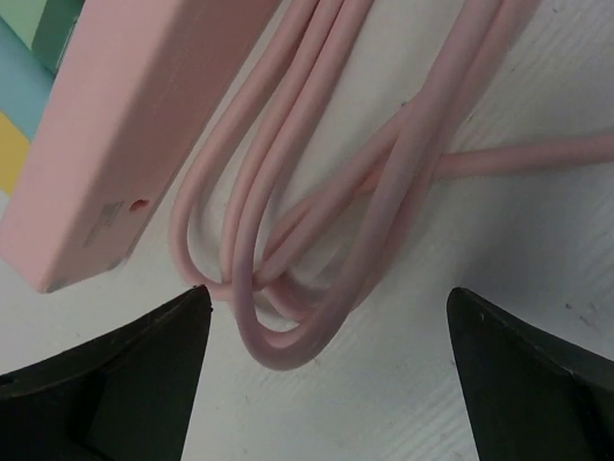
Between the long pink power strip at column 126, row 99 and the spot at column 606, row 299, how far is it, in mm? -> 161 mm.
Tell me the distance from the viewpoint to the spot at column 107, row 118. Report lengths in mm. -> 149 mm.
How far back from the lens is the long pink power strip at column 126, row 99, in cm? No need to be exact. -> 15 cm.
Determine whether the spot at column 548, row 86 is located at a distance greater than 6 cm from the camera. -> Yep.
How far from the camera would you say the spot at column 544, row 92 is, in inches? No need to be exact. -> 5 in.
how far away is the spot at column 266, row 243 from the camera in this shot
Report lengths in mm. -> 174 mm.
